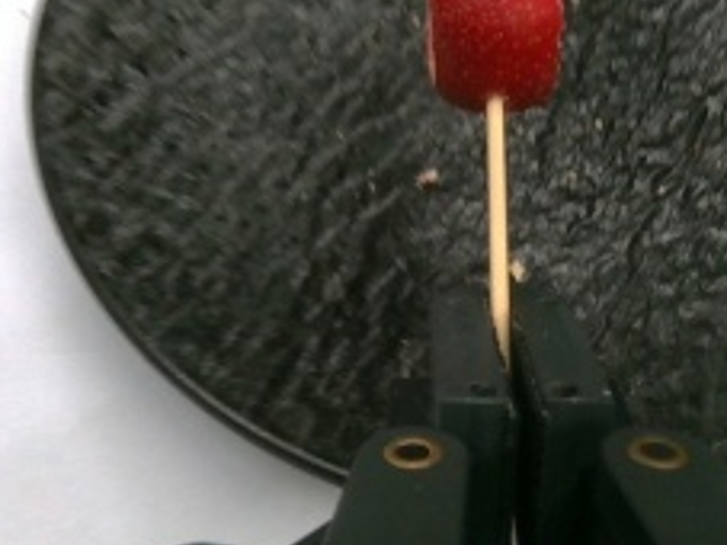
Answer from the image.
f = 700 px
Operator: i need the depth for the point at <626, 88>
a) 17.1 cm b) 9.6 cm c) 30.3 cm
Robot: a)
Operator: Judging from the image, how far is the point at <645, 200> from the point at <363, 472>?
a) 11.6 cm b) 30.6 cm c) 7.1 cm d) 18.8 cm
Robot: a)
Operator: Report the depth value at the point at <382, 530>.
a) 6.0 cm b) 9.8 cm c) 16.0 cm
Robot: a)
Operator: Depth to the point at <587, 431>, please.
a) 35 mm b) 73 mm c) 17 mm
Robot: b)
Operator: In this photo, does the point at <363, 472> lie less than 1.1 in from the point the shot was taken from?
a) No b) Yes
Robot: a)
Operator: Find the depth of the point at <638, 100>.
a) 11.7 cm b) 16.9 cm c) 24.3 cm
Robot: b)
